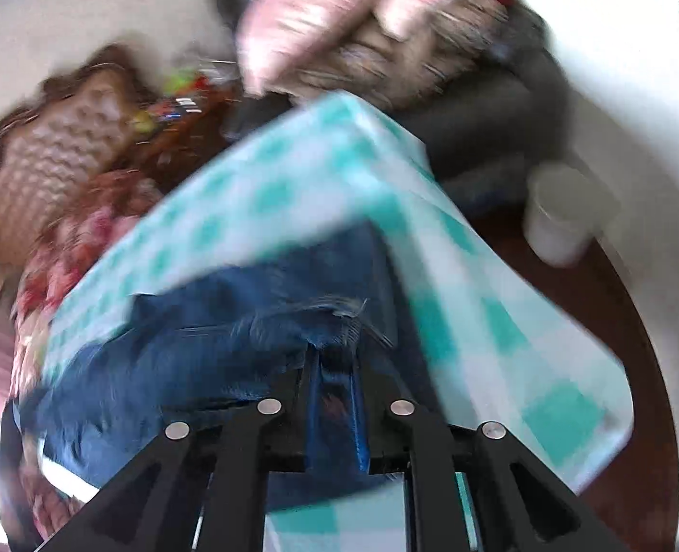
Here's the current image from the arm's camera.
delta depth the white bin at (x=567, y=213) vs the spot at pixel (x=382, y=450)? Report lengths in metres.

About 0.553 m further away.

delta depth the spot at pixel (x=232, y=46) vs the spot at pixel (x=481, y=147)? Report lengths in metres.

About 0.277 m further away.

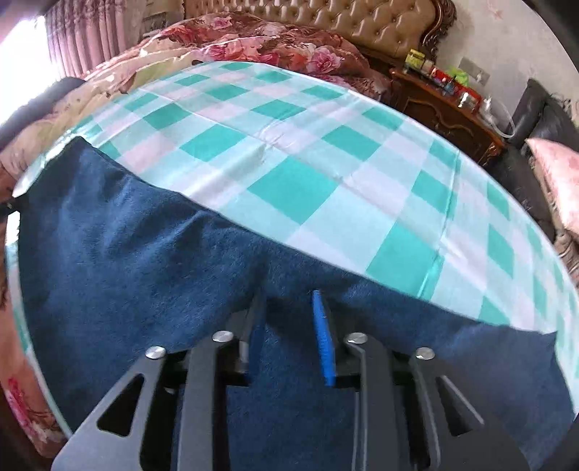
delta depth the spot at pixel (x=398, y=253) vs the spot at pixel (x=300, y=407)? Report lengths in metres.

About 0.063 m further away.

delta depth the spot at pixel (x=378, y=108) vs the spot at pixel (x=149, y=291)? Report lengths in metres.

About 0.180 m further away.

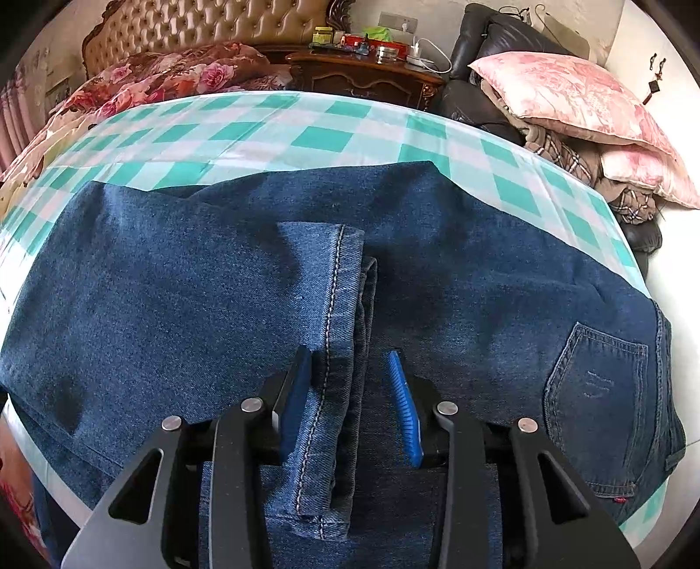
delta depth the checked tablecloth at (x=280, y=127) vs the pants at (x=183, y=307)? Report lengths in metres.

About 0.147 m further away.

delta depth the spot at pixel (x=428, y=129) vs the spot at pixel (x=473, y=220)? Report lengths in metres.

About 0.128 m further away.

